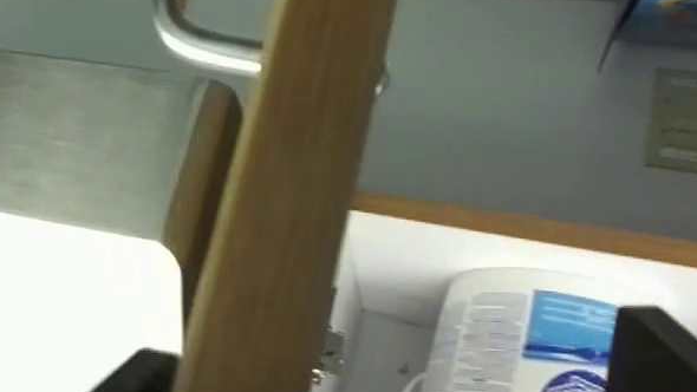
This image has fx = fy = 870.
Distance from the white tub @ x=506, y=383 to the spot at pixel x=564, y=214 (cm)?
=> It comes to 42.4 cm.
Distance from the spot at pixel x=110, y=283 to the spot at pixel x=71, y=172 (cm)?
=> It comes to 5.6 cm.
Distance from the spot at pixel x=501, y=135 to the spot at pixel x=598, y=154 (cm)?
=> It comes to 10.1 cm.
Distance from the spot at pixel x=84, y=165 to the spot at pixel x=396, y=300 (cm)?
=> It comes to 43.6 cm.
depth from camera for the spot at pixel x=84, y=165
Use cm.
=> 34.6 cm.
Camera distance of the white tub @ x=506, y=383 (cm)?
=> That's 57.7 cm.
